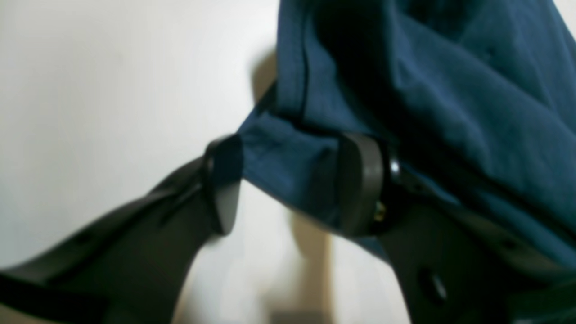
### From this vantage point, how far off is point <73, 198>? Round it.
11 centimeters.

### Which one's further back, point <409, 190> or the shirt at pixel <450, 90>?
The shirt at pixel <450, 90>.

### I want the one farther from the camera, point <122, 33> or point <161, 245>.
Point <122, 33>.

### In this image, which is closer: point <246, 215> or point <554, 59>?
Point <246, 215>.

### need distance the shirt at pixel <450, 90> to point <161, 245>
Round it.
16 centimeters.

